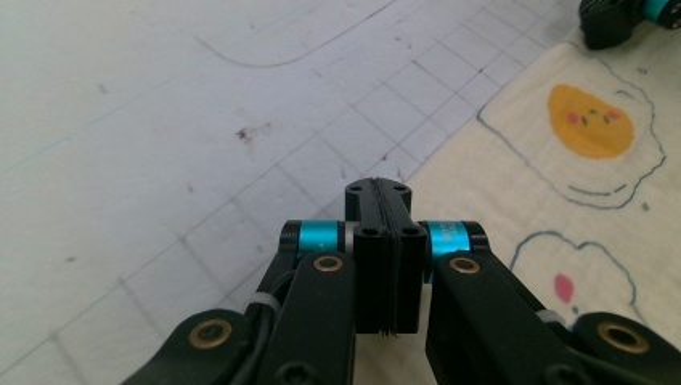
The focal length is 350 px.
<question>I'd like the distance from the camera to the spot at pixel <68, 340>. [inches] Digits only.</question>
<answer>3.7</answer>
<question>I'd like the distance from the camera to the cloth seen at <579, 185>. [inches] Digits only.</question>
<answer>5.4</answer>
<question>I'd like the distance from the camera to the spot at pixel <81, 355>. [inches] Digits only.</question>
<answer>3.6</answer>
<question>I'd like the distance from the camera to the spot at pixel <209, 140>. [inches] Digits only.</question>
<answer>5.0</answer>
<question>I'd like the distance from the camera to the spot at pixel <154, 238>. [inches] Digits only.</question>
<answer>4.3</answer>
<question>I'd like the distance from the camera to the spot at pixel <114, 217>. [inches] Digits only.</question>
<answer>4.4</answer>
